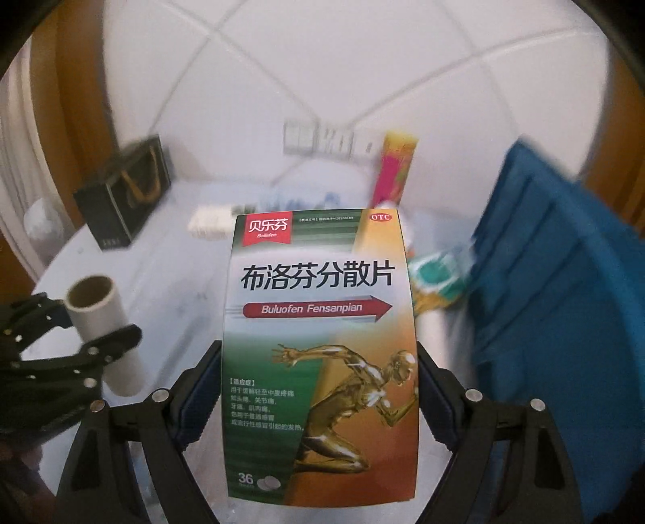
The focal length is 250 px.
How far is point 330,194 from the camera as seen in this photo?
1.953ft

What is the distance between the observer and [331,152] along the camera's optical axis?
0.540 m

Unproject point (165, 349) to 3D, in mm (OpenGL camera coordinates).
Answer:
(-231, -114, -316)

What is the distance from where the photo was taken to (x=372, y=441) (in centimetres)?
7.8

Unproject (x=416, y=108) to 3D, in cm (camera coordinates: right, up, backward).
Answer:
(21.3, 35.9, -42.1)

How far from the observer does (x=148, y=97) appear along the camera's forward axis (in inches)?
17.70

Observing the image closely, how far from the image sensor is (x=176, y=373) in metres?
0.294

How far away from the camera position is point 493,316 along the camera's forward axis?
249 mm

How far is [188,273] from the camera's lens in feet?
1.355

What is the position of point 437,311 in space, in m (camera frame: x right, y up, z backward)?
(0.179, -0.056, -0.342)

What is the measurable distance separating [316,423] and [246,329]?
1.85 inches

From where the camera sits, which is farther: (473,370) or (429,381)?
(473,370)

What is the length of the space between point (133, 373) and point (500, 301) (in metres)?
0.376

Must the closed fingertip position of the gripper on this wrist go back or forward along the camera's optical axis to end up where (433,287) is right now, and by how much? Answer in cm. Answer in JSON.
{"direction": "forward", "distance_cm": 22.7}

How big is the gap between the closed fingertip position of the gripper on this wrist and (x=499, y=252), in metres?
0.275

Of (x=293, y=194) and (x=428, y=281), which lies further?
(x=293, y=194)

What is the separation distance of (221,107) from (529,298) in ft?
2.280

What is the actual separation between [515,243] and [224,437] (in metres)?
0.320

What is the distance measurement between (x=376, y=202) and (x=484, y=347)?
0.372m

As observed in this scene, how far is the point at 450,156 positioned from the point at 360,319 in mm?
570

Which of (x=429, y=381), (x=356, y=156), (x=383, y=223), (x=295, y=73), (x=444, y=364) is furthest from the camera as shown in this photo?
(x=356, y=156)

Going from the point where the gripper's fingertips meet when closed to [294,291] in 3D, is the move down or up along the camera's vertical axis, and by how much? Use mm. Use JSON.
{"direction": "up", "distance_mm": 29}

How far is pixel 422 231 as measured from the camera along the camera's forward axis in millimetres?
524

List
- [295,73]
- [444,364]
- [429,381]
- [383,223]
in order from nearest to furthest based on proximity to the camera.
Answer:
[429,381]
[383,223]
[444,364]
[295,73]

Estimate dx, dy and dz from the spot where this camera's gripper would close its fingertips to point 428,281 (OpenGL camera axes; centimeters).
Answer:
(17.1, 2.6, -23.2)

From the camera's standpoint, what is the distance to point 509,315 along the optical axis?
21.3 centimetres

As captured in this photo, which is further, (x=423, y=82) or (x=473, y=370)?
(x=423, y=82)
